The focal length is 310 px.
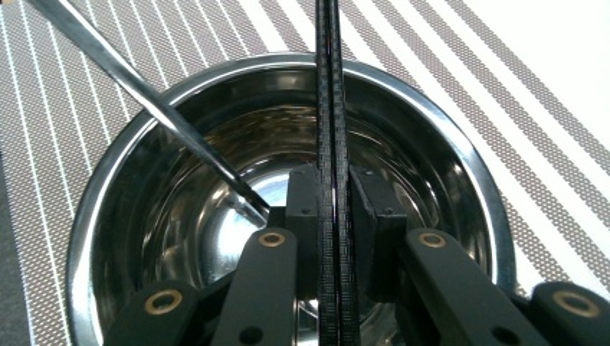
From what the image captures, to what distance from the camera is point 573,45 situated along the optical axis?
195mm

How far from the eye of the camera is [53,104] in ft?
0.563

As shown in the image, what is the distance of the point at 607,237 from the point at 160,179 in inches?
8.05

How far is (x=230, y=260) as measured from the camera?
13.7 cm

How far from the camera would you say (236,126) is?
0.431ft

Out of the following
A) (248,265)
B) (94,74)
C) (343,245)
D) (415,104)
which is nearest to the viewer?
(248,265)

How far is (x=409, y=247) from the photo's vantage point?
69 mm

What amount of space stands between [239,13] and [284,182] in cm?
12.2

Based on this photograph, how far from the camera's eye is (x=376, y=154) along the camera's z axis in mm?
133

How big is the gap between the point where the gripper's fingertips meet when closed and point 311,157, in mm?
37

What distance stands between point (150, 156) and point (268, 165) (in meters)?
0.054

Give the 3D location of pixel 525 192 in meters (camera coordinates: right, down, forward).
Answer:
(0.113, 0.010, 0.157)

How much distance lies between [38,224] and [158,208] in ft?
0.249

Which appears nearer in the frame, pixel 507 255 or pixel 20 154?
pixel 507 255

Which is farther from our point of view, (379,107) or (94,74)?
(94,74)

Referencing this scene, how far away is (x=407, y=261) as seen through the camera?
0.069 meters

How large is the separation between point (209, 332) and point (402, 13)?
8.33 inches

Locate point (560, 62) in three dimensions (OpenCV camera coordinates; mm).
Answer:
(157, -67, 189)

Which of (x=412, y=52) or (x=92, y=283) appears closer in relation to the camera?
(x=92, y=283)

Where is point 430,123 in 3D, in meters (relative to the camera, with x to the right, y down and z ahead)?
(0.046, -0.018, 0.112)

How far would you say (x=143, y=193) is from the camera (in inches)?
4.40

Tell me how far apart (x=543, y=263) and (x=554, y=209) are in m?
0.029

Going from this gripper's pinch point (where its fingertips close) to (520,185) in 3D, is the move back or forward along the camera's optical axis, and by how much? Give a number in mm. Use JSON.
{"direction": "forward", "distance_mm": 46}

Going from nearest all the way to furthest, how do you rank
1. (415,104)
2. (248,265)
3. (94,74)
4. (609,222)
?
1. (248,265)
2. (415,104)
3. (609,222)
4. (94,74)

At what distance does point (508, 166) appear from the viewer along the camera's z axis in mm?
162

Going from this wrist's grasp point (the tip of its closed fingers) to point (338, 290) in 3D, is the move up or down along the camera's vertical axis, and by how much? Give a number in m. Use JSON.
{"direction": "down", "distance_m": 0.023}

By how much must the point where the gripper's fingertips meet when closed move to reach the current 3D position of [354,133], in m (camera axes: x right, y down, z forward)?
(0.011, -0.023, 0.021)
